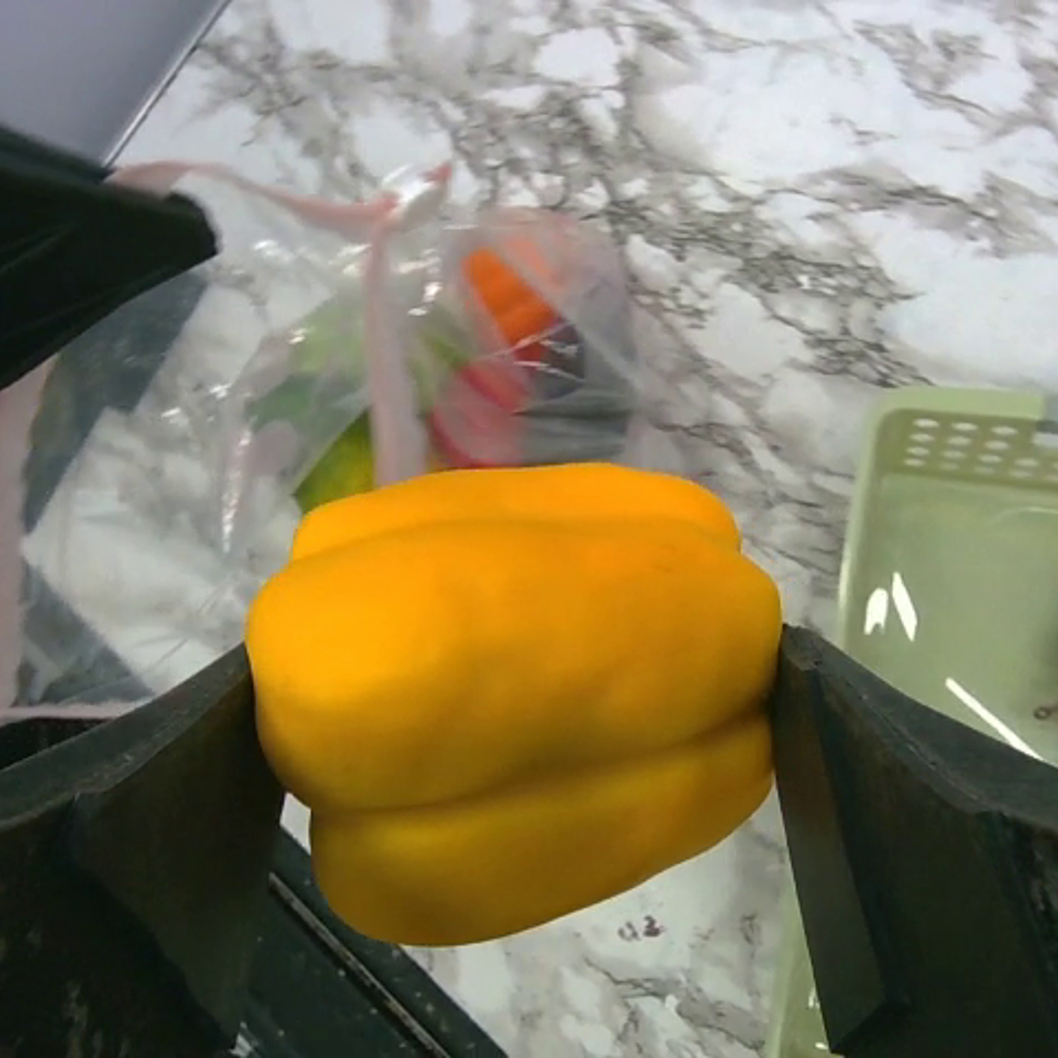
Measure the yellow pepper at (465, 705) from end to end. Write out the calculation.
True size ≈ 7.8 cm
Endpoints: (269, 760), (781, 619)
Size in pixels = sqrt((781 - 269)^2 + (760 - 619)^2) = 531 px
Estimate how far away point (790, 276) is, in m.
0.449
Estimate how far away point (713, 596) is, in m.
0.131
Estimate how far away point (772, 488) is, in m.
0.431
